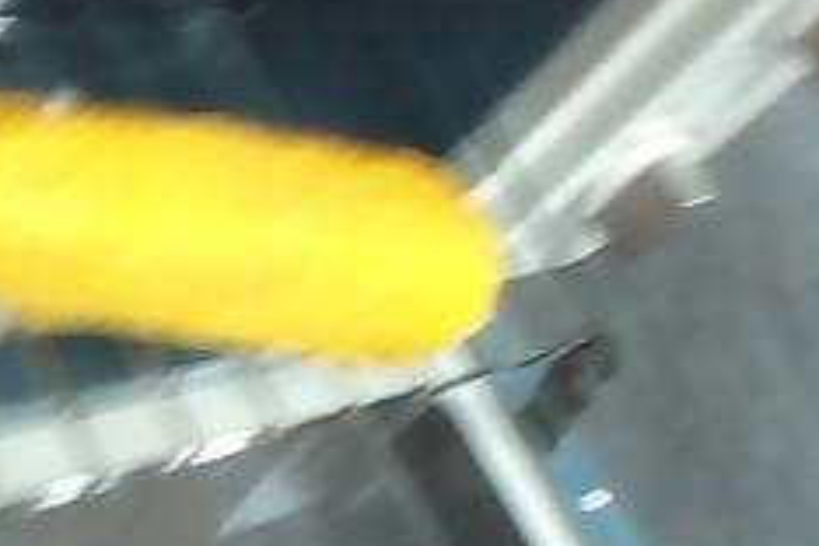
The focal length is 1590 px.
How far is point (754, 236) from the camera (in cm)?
59.7
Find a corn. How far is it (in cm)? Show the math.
Location: (131, 218)
Endpoints: (158, 336), (182, 114)
Size in the image = sqrt((182 - 158)^2 + (336 - 114)^2) = 223 px
Real size ≈ 4.4 cm
Distance from the camera = focal length * real size / size in the image = 1590 * 4.4 / 223 = 31.4 cm
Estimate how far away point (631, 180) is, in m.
0.42
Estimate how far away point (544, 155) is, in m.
0.40
